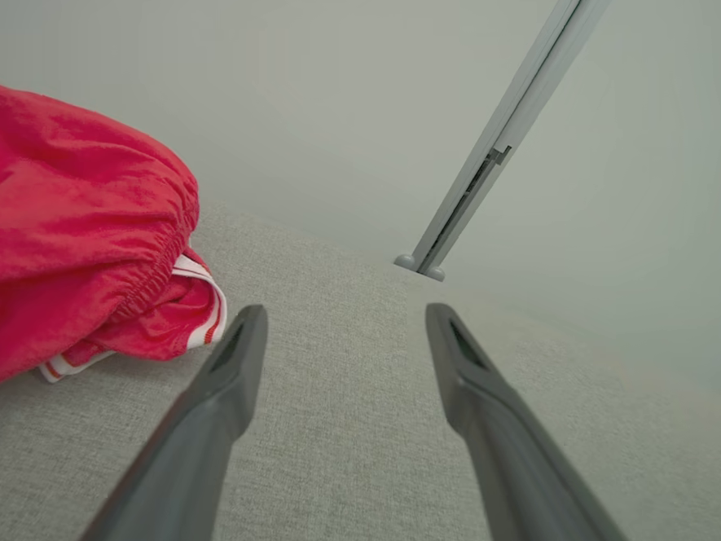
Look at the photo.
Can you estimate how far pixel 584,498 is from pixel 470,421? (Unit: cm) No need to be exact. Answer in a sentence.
They're about 2 cm apart.

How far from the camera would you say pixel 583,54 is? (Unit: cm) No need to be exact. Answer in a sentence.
The depth is 64 cm.

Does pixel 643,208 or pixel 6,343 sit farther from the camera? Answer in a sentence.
Pixel 643,208 is the farther one.

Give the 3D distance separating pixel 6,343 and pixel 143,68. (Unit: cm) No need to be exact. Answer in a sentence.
I'd say 64 cm.

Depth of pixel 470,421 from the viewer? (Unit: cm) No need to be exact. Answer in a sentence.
It's about 8 cm away.

